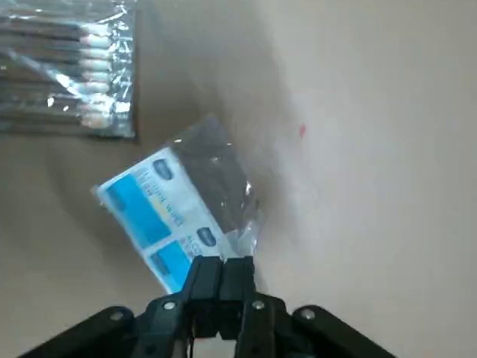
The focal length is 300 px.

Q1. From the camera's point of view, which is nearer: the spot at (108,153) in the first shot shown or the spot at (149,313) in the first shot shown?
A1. the spot at (149,313) in the first shot shown

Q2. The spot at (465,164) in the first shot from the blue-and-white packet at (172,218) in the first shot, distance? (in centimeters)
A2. 18.5 centimetres

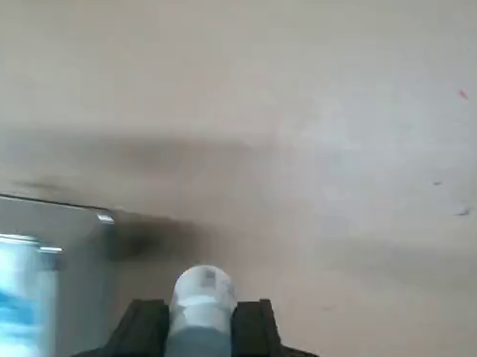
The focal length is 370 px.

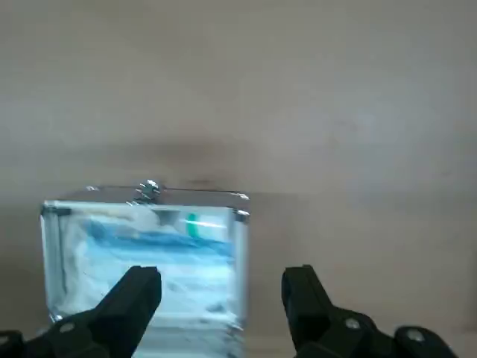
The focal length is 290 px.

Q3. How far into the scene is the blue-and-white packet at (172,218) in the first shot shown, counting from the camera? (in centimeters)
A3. 15.7 centimetres

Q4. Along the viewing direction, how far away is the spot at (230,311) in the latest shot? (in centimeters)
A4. 36.5 centimetres

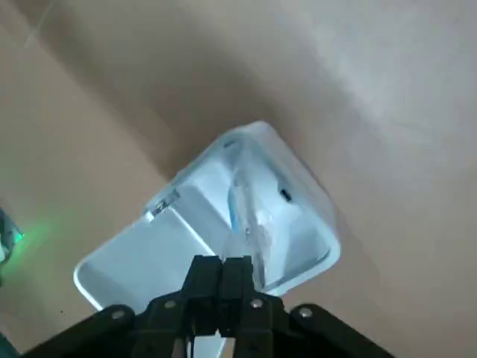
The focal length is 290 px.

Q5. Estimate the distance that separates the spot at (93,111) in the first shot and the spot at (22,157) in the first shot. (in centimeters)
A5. 4.9 centimetres

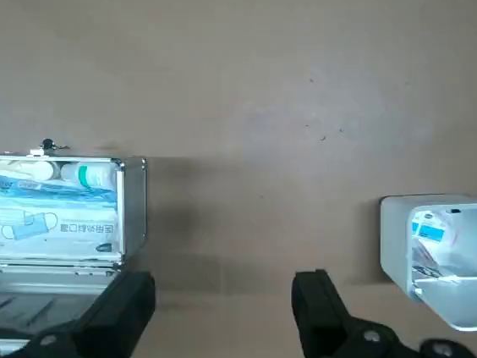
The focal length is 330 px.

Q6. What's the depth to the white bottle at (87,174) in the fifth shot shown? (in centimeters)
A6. 48.4 centimetres

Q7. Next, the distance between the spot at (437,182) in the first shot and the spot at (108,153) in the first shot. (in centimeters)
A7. 20.4 centimetres

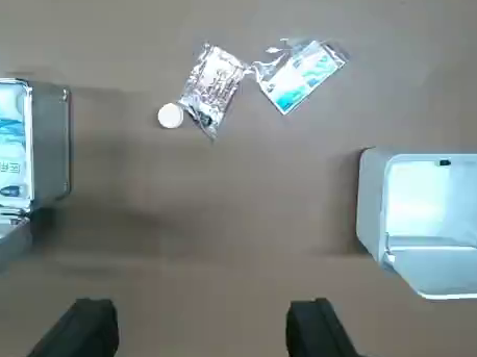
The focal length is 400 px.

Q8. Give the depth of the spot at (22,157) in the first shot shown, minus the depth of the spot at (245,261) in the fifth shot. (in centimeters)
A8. -43.5 centimetres

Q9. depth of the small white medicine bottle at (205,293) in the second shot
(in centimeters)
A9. 13.3 centimetres

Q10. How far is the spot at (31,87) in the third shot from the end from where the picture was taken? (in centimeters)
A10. 41.8 centimetres

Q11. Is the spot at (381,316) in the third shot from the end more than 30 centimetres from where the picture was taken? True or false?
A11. true

